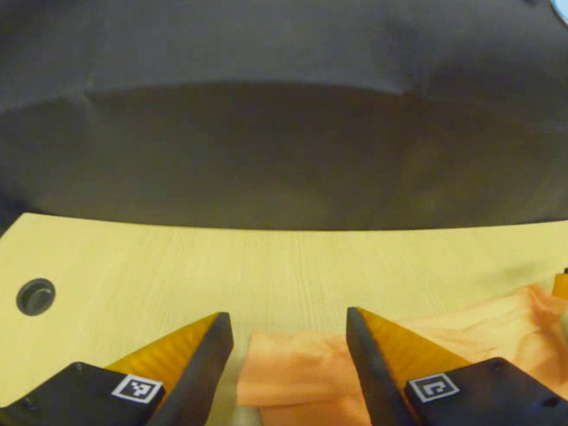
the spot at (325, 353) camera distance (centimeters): 20.3
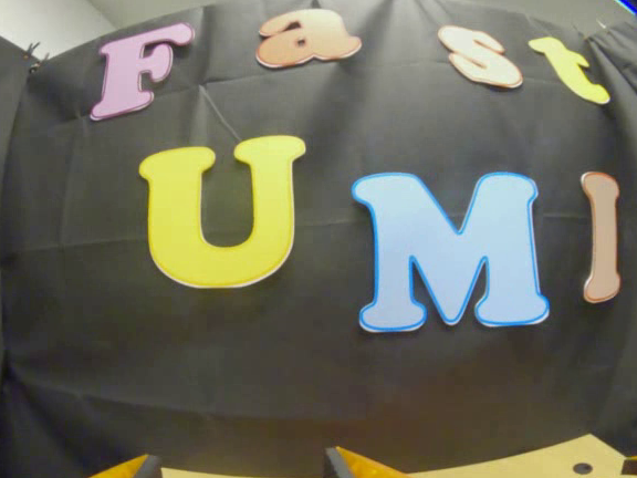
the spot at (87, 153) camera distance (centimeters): 89.4
